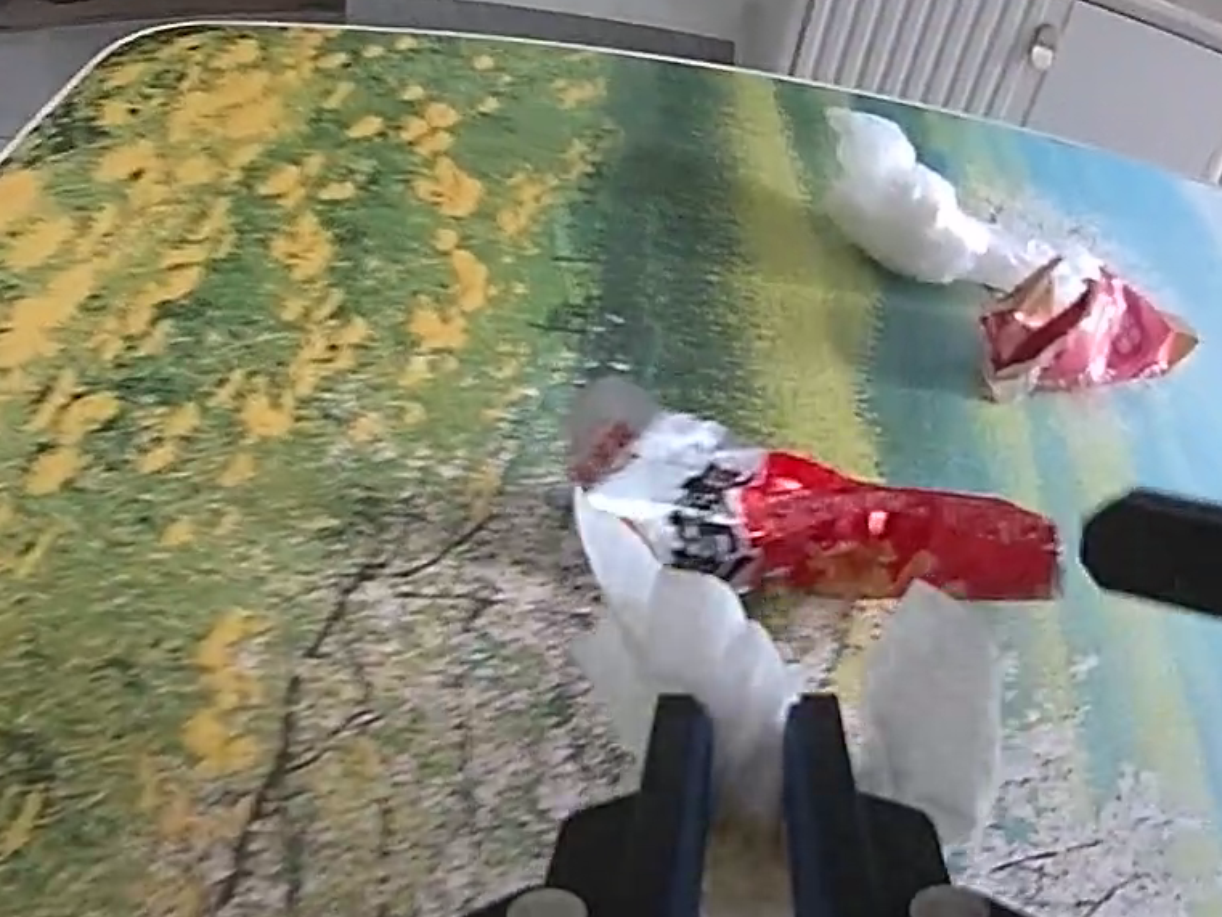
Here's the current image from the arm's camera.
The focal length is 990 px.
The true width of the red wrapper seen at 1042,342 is 1.3 in.
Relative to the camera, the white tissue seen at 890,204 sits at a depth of 11.8 in.
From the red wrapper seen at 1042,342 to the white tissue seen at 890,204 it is 2.6 in.
